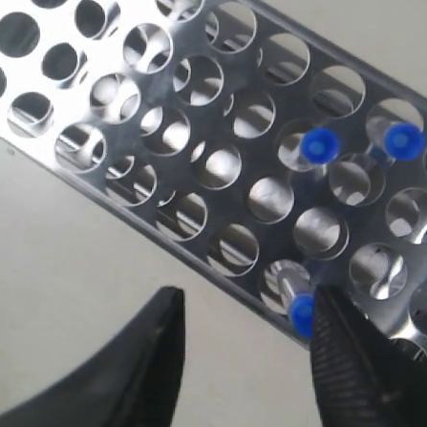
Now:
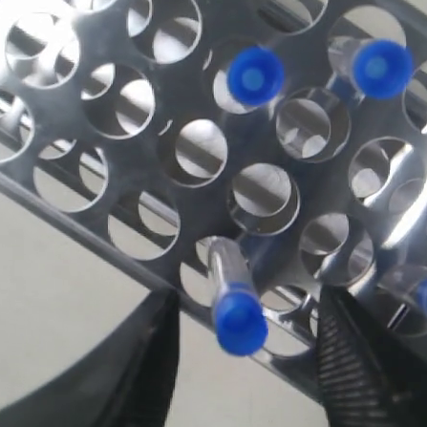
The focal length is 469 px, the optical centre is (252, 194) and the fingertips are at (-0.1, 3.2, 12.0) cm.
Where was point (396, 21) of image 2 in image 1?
[416, 109]
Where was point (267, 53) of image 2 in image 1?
[326, 130]
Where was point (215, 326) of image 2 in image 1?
[292, 328]
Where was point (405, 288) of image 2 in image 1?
out of view
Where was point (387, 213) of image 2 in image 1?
[417, 245]
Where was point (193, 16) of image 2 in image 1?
[265, 105]
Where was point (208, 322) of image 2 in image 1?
[283, 326]
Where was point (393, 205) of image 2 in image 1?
[421, 241]
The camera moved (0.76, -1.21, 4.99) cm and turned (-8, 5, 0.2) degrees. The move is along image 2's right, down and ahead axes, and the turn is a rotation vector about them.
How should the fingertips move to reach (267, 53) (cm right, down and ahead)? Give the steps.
Match in image 1: (326, 130)
Lens distortion: small
With the camera's turn undone = (326, 130) rotated by (8, -5, -0.2) degrees = (286, 62)
Parallax in x = 286 - 267 = 19 px
Pixels from centre = 286 - 252 = 34 px
Depth = (focal length · move right - pixels from centre · move ahead) / parallax = (469 · 0.76 - 34 · 4.99) / 19 = (356.44 - 169.66) / 19 = 186.78 / 19 = 9.8 cm
Right of the camera = (x - centre x) · depth / focal length = (267 - 252) · 9.8 / 469 = 0.3 cm
Down from the camera = (y - centre y) · depth / focal length = (53 - 194) · 9.8 / 469 = -2.9 cm
From the fingertips = (right, down, depth) - fingertips = (0.3, -2.9, 9.8) - (-0.1, 3.2, 12.0) = (0.4, -6.1, -2.2) cm
Between the fingers? no
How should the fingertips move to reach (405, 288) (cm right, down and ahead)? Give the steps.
Match in image 1: out of view, so can't triangulate
Depth ≈ 12.9 cm
Right of the camera = (x - centre x) · depth / focal length = (405 - 252) · 12.9 / 469 = 4.2 cm
Down from the camera = (y - centre y) · depth / focal length = (288 - 194) · 12.9 / 469 = 2.6 cm
From the fingertips = (right, down, depth) - fingertips = (4.2, 2.6, 12.9) - (-0.1, 3.2, 12.0) = (4.3, -0.6, 0.9) cm
Between the fingers? maybe
